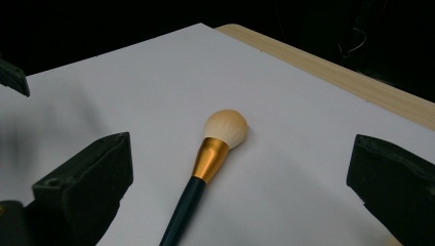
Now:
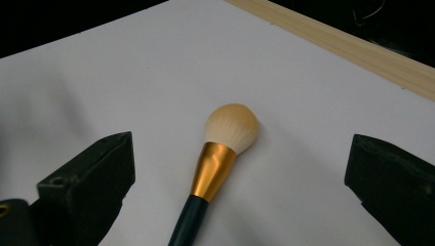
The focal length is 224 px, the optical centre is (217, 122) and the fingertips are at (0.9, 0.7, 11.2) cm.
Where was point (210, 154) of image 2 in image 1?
[207, 146]
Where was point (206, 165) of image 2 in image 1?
[205, 154]
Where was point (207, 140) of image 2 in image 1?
[206, 137]
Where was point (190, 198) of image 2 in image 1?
[191, 179]
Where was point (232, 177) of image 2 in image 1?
[226, 167]
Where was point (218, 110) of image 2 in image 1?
[214, 114]
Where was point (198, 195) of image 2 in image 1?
[198, 176]
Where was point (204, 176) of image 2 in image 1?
[203, 162]
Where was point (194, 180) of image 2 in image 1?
[195, 165]
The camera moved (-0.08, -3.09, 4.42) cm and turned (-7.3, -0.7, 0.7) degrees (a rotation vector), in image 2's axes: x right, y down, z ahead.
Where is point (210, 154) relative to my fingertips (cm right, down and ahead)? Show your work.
Same point in image 1: (207, 146)
Lens distortion: small
Corrected for the turn = (207, 146) rotated by (7.3, 0.7, -0.7) degrees = (210, 117)
Shift in y = 117 − 154 = -37 px
Pixels from centre = 117 − 122 = -5 px
Depth = (focal length × move down − pixels from centre × move ahead) ÷ shift = (224 × (-3.09) − (-5) × 4.42) ÷ (-37) = (-692.16 − (-22.1)) ÷ (-37) = -670.06 ÷ (-37) = 18.1 cm
Right of the camera = (x − centre x) × depth ÷ focal length = (210 − 217) × 18.1 ÷ 224 = -0.6 cm
Down from the camera = (y − centre y) × depth ÷ focal length = (154 − 122) × 18.1 ÷ 224 = 2.6 cm
Offset = (right, down, depth) − fingertips = (-0.6, 2.6, 18.1) − (0.9, 0.7, 11.2) = (-1.5, 1.9, 6.9) cm
Would closing now pinch that exact spot? no
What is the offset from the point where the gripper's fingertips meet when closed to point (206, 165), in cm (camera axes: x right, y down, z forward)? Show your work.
Same point in image 1: (205, 154)
Lens distortion: small
Corrected for the turn = (205, 154) rotated by (7.3, 0.7, -0.7) degrees = (208, 125)
Shift in y = 125 − 165 = -40 px
Pixels from centre = 125 − 122 = 3 px
Depth = (focal length × move down − pixels from centre × move ahead) ÷ shift = (224 × (-3.09) − 3 × 4.42) ÷ (-40) = (-692.16 − 13.26) ÷ (-40) = -705.42 ÷ (-40) = 17.6 cm
Right of the camera = (x − centre x) × depth ÷ focal length = (206 − 217) × 17.6 ÷ 224 = -0.9 cm
Down from the camera = (y − centre y) × depth ÷ focal length = (165 − 122) × 17.6 ÷ 224 = 3.4 cm
Offset = (right, down, depth) − fingertips = (-0.9, 3.4, 17.6) − (0.9, 0.7, 11.2) = (-1.8, 2.7, 6.4) cm
Would closing now pinch that exact spot? no
